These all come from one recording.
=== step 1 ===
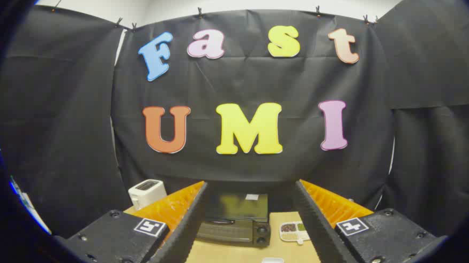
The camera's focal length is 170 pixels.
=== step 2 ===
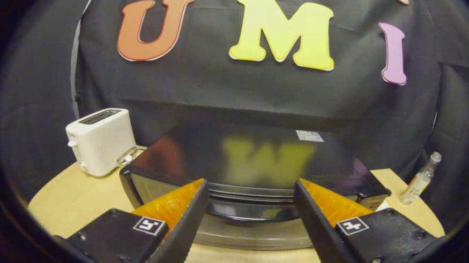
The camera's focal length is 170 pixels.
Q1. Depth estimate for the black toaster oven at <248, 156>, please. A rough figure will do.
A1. It's roughly 23 cm from the lens.

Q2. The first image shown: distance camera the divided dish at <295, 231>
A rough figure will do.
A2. It's about 60 cm away.

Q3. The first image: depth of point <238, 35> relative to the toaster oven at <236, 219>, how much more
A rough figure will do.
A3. Approximately 38 cm.

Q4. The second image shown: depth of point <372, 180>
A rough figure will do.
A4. Close to 16 cm.

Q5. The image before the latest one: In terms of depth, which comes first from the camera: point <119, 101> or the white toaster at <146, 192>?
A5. That's the white toaster at <146, 192>.

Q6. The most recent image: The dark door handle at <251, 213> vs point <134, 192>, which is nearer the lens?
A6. Should be the dark door handle at <251, 213>.

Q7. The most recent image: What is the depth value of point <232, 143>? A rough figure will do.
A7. Roughly 26 cm from the viewpoint.

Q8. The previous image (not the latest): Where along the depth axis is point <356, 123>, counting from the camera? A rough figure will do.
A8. It's about 79 cm away.

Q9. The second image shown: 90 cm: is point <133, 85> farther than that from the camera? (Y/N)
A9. N

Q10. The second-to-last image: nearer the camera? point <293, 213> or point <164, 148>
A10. I'd say point <293, 213>.

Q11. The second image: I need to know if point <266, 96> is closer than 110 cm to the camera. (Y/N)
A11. Y

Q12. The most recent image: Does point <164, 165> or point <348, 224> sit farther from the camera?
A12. Point <164, 165>, by depth.

